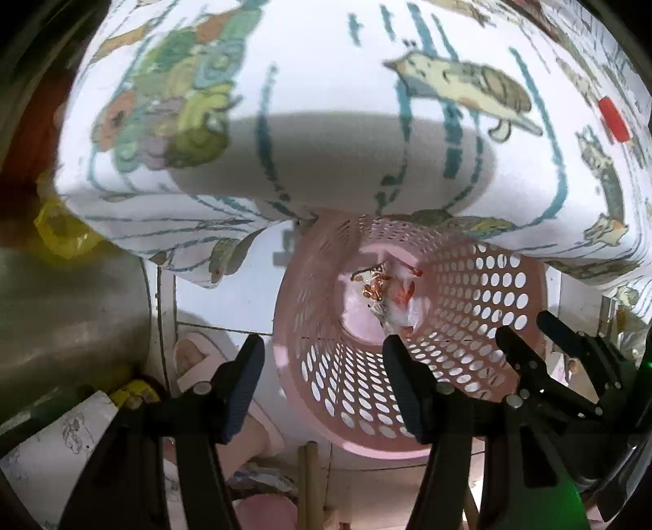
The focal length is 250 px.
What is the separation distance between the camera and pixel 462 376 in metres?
0.236

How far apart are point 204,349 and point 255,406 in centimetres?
13.3

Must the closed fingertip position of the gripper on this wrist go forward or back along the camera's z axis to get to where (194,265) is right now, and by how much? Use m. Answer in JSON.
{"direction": "forward", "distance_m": 0.085}

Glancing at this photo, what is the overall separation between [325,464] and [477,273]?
17.49 inches

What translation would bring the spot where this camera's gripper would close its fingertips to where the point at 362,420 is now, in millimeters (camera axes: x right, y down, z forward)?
(36, 102, 74)

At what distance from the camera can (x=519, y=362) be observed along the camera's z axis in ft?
0.382

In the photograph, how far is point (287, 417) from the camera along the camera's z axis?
1.287ft

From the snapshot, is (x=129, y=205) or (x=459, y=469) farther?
(x=129, y=205)

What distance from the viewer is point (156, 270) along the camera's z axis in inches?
13.51

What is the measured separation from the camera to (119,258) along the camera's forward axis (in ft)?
0.967

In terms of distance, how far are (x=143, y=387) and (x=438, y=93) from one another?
1.519ft

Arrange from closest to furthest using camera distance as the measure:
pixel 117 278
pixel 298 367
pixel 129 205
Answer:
pixel 129 205 < pixel 298 367 < pixel 117 278

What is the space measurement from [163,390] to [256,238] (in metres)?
0.314

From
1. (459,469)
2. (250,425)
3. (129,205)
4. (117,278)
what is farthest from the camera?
(250,425)

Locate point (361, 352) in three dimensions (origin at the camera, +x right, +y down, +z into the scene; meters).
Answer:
(0.055, 0.114, 0.354)

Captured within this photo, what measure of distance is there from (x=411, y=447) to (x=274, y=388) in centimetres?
27.4

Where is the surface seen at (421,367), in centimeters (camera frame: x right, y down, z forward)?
(3.8, 3.7, 8.9)

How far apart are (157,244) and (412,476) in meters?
0.616

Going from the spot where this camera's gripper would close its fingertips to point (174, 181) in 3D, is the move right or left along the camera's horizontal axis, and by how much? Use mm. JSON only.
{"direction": "left", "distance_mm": 41}

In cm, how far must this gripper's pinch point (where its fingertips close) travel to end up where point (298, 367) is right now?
7.0

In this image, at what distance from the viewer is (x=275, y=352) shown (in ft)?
0.550

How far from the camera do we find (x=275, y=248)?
14.89 inches

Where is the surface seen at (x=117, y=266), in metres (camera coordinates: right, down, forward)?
(-0.319, -0.012, 0.290)

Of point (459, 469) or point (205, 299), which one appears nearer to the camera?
point (459, 469)

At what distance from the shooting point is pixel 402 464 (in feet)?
1.295

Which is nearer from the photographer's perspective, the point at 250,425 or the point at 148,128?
the point at 148,128

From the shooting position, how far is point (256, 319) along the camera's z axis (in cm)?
38.5
